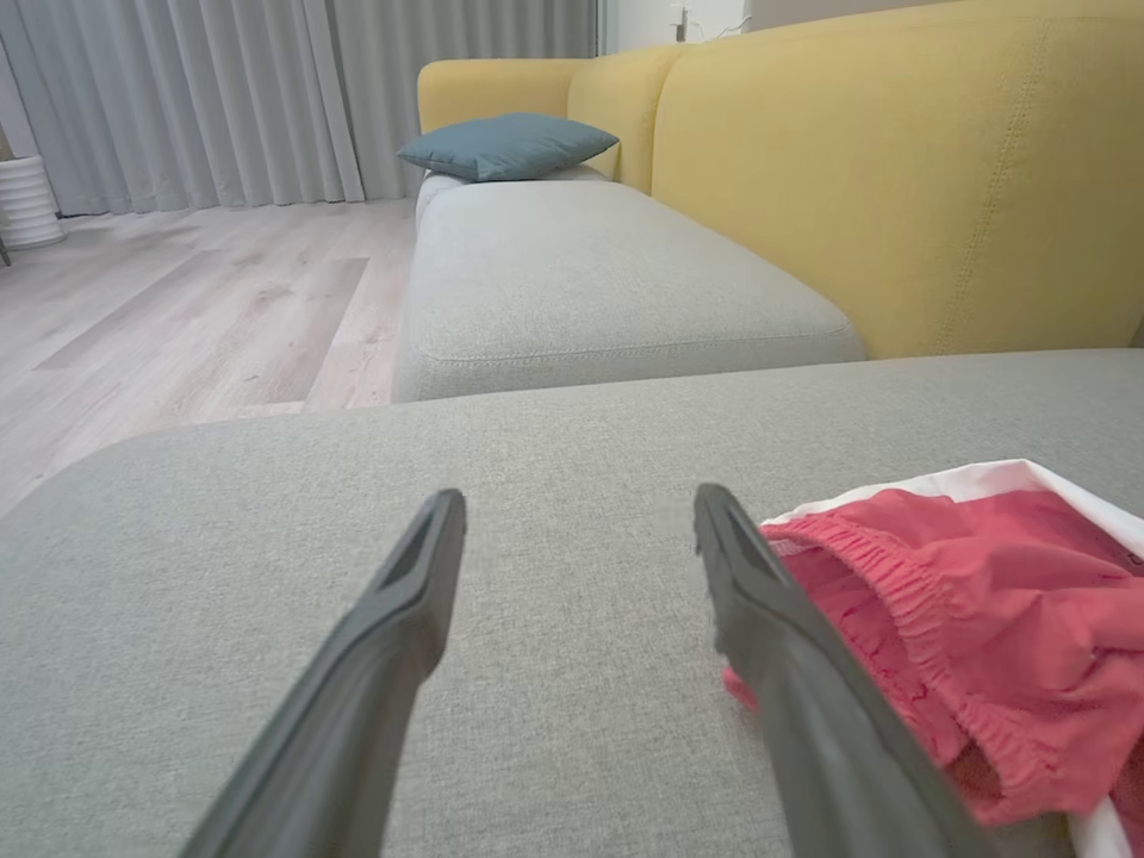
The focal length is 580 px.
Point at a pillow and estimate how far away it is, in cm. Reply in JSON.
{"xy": [510, 147], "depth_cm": 156.1}
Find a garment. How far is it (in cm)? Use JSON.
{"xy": [1082, 686], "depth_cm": 17.1}
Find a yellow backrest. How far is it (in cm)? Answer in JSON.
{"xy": [950, 153], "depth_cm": 60.0}
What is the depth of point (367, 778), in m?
0.06
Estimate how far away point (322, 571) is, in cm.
28.3
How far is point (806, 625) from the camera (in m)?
0.07
